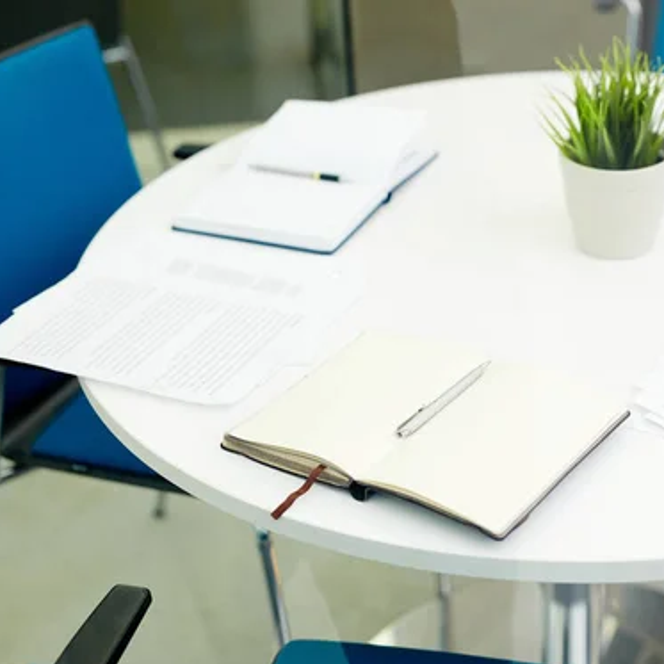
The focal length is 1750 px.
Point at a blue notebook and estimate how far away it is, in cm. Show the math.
Position in the image: (312, 177)
Endpoints: (175, 228), (424, 127)
Apparent size = √((424 − 175)² + (228 − 127)²) = 269 px
Physical size ≈ 24.3 cm
Depth = focal length × physical size ÷ apparent size = 1750 × 24.3 ÷ 269 = 158.1 cm
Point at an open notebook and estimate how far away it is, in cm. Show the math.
Position in the image: (451, 444)
Endpoints: (234, 429), (604, 437)
Apparent size = √((604 − 234)² + (437 − 429)²) = 370 px
Physical size ≈ 26.0 cm
Depth = focal length × physical size ÷ apparent size = 1750 × 26.0 ÷ 370 = 123.0 cm
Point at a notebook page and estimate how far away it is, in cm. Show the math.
Position in the image: (360, 399)
Endpoints: (235, 437), (472, 351)
Apparent size = √((472 − 235)² + (437 − 351)²) = 252 px
Physical size ≈ 18.2 cm
Depth = focal length × physical size ÷ apparent size = 1750 × 18.2 ÷ 252 = 126.4 cm
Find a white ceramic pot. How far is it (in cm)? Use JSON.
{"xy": [618, 205], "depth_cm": 142.5}
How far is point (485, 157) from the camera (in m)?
1.67
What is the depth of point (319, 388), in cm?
127.7
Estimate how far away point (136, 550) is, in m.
2.00
